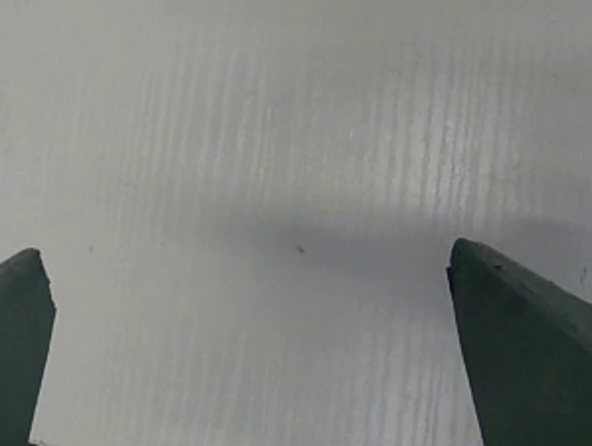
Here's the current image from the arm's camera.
* **distance camera to the spot at (402, 236):** 23.2 centimeters
* **camera range to the spot at (294, 36):** 23.7 centimeters
* **the spot at (224, 94) distance from lens:** 24.4 centimeters
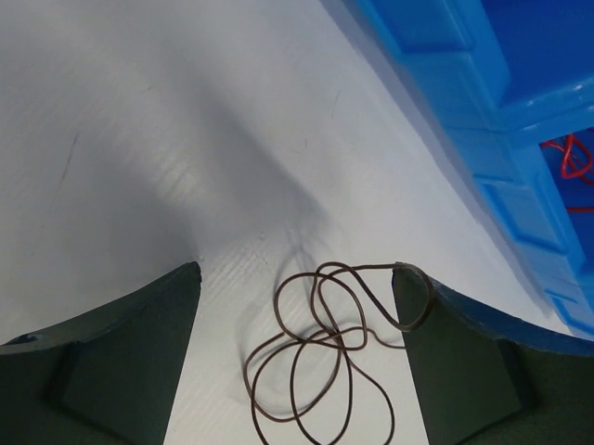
* **distance camera to the spot at (460, 184):** 22.9 centimeters
* **camera range to the spot at (495, 368):** 7.1 centimeters
* **the spot at (164, 222) distance from lens:** 14.1 centimeters
